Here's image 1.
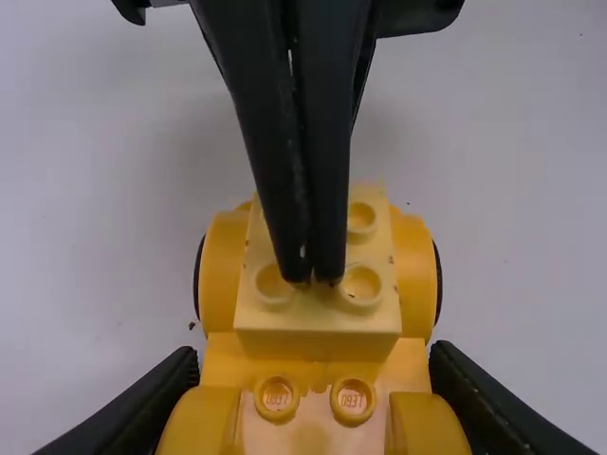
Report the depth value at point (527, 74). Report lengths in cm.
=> 18.2 cm
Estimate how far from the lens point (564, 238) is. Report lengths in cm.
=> 12.7 cm
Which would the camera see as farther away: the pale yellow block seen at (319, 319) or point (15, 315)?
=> Point (15, 315)
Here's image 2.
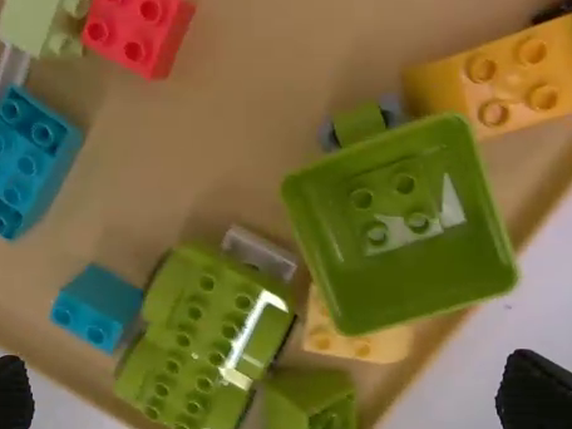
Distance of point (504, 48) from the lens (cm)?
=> 16.9 cm
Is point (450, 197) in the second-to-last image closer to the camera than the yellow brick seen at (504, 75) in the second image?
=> Yes
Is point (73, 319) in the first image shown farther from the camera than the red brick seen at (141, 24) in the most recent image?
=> No
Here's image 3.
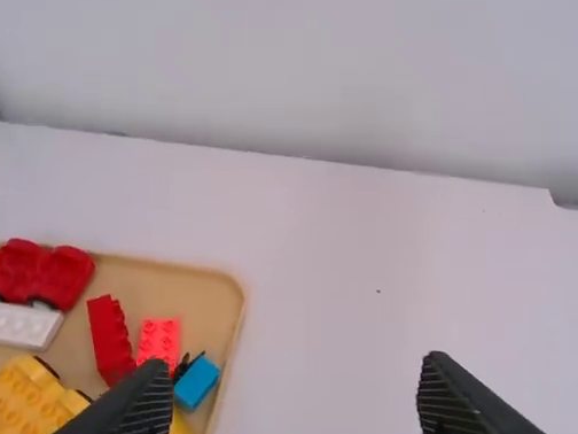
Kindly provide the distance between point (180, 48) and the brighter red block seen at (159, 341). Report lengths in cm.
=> 32.2 cm
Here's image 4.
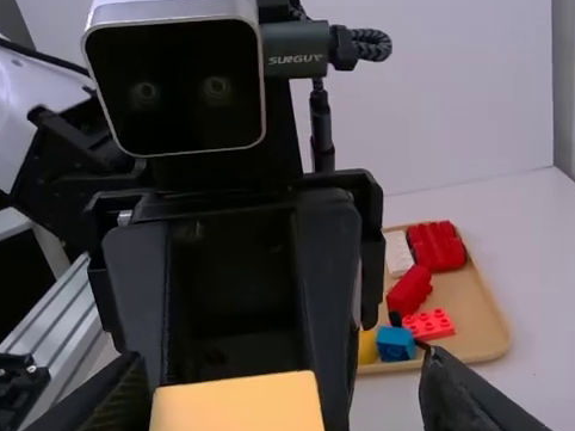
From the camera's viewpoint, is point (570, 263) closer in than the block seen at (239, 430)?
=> No
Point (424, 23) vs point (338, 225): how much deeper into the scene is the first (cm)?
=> 53.6 cm
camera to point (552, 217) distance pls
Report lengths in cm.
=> 62.8 cm
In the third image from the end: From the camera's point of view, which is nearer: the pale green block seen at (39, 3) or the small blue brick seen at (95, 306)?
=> The pale green block
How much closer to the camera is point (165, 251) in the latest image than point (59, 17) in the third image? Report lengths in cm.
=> 37.0 cm
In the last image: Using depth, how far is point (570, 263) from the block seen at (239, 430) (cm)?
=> 56.3 cm
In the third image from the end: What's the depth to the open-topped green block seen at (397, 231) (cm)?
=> 18.4 cm
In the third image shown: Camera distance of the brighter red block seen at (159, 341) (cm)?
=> 36.5 cm
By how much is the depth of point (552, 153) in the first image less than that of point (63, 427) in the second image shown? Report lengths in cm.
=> 12.4 cm
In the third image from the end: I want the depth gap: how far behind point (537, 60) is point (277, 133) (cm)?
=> 4.0 cm
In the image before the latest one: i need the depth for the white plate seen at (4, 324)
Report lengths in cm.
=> 37.4 cm
